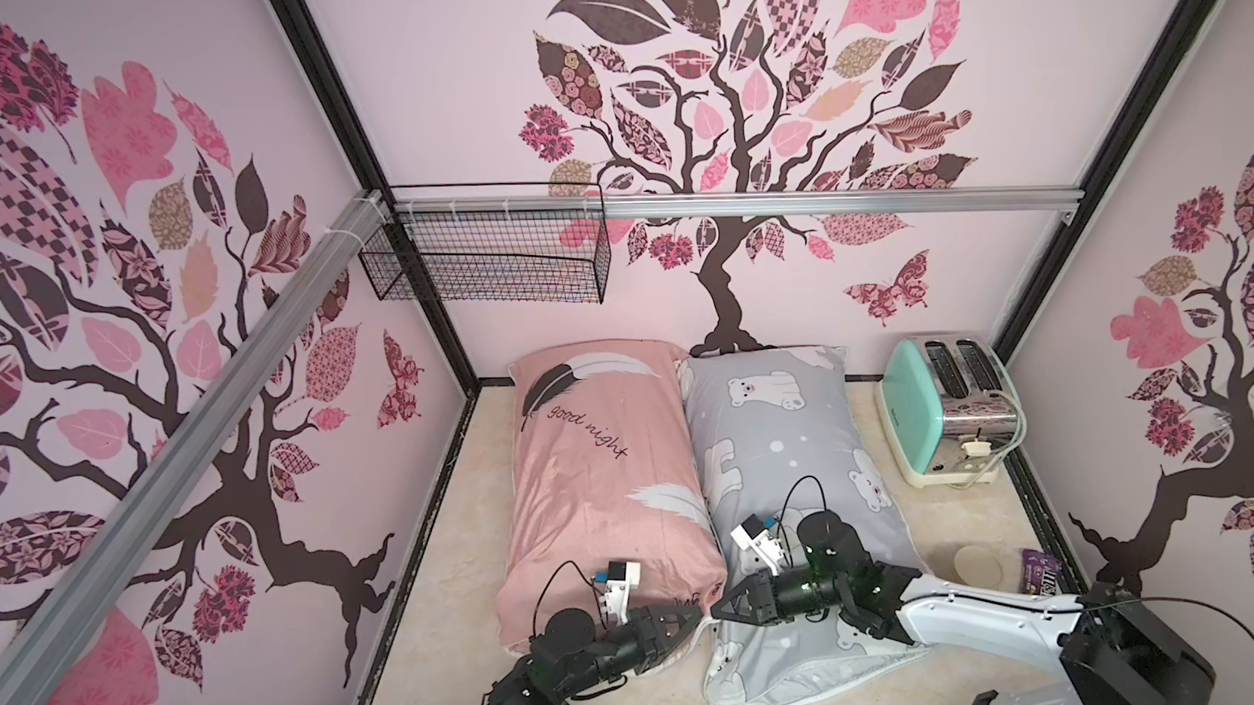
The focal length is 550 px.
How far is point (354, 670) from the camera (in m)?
0.863
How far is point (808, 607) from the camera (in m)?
0.699
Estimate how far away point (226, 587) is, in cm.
64.2
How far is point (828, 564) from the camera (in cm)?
66.1
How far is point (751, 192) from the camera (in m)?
0.960
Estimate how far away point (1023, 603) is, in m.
0.515
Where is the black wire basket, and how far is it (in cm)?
(497, 247), 97.8 cm
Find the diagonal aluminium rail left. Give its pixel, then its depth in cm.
(363, 219), 84.6 cm
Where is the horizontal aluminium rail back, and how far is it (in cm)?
(509, 203), 92.7 cm
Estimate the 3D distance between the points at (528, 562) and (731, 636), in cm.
32.8
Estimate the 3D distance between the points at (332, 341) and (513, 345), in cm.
41.3
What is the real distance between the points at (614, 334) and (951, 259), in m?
0.710
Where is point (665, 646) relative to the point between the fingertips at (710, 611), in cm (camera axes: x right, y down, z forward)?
-5.9, 2.7, -5.6
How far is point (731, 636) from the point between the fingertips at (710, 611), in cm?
9.8
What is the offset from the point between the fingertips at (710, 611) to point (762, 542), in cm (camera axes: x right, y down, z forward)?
7.2, -9.4, 0.3
